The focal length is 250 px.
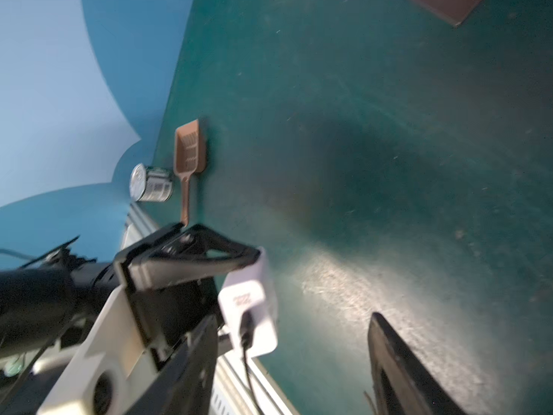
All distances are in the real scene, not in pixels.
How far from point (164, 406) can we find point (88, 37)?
701 mm

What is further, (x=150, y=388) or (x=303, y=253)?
(x=303, y=253)

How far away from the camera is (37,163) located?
57.9cm

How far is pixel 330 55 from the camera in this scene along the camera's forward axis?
1.091ft

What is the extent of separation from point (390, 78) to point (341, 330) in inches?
11.20

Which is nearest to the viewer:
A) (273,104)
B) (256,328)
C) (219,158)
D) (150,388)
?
(150,388)

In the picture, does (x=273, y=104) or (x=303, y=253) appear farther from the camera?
(x=273, y=104)

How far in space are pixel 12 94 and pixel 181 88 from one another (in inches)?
12.22

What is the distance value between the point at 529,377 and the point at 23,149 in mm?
854

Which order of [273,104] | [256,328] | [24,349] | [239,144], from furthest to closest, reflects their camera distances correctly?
[239,144] → [273,104] → [24,349] → [256,328]

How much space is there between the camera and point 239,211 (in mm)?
446

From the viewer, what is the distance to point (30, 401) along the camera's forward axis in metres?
0.149

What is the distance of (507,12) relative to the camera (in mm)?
212

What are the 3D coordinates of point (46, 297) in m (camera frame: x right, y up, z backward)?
(-0.175, -0.063, -0.206)

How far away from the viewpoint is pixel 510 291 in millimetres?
214

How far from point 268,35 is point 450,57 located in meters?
0.288

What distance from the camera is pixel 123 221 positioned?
762 mm

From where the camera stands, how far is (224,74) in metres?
0.488

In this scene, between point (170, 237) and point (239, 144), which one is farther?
point (239, 144)

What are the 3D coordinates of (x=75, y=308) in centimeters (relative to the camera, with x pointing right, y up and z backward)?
(-16.7, -7.7, -22.5)

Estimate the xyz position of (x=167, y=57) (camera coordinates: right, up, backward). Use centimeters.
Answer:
(-27.4, 35.3, -62.6)

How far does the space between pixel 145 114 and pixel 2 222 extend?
14.91 inches

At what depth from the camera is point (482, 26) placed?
0.736 feet
